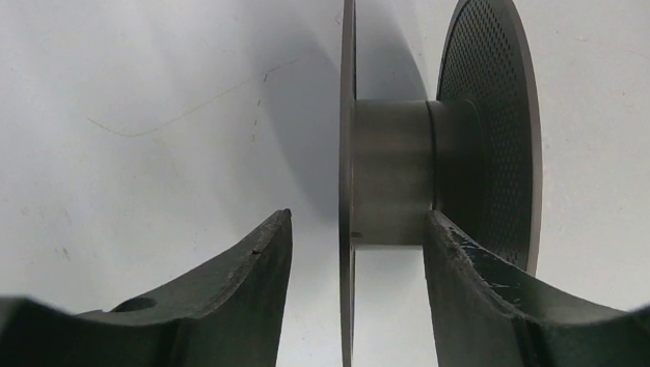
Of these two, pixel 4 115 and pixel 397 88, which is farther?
pixel 4 115

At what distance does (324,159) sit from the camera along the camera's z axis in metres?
0.344

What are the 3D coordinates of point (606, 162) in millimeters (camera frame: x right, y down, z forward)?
(218, -16, 326)

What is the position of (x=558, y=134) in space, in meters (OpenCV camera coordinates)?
(0.180, -0.038, 0.328)

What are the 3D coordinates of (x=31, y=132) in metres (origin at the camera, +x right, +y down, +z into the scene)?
(-0.225, -0.040, 0.361)

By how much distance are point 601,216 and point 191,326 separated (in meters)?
0.353

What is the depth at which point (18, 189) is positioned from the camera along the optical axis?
1.195ft

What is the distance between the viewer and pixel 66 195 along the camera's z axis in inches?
14.23

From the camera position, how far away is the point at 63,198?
362 millimetres

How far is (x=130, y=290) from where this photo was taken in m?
0.362

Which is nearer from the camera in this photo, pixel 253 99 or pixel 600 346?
pixel 600 346

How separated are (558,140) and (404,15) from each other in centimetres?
15.3

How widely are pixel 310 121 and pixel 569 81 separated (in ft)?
0.661

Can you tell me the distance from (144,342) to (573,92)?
1.172ft

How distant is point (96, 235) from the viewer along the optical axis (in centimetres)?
36.2

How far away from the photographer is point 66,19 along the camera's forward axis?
13.91 inches

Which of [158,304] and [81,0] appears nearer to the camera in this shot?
[158,304]

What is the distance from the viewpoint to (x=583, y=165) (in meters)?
0.328

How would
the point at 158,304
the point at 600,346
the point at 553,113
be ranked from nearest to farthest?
1. the point at 600,346
2. the point at 158,304
3. the point at 553,113

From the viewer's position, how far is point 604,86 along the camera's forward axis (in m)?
0.323

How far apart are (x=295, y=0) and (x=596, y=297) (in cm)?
32.8

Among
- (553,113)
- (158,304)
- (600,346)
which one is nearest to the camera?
(600,346)

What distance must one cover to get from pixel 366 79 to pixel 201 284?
0.275 meters
